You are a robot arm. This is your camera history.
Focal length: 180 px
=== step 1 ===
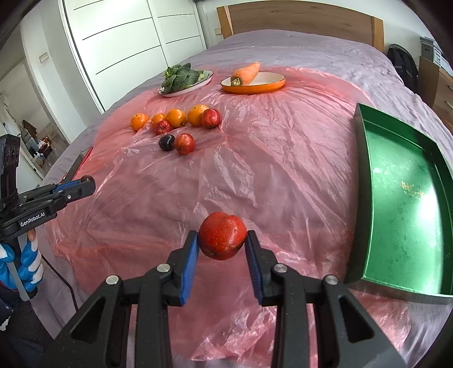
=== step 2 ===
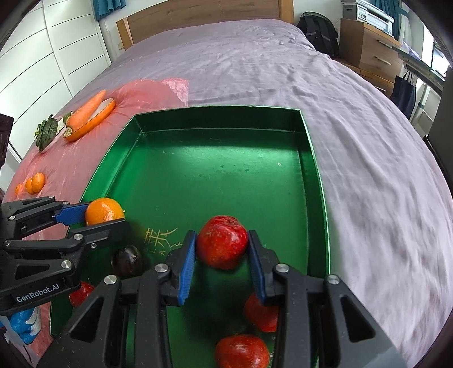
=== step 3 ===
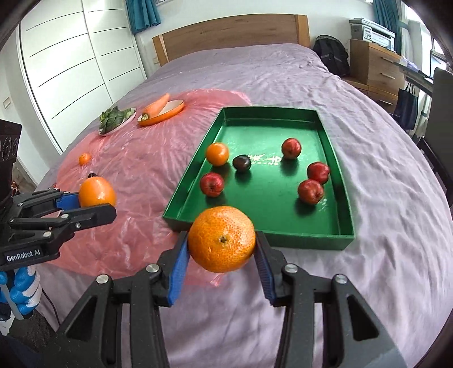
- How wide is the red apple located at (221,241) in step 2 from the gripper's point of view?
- Just about 1.3 inches.
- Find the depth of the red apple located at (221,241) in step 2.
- Close to 3.9 inches.
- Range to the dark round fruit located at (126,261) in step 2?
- Estimated at 4.3 inches.
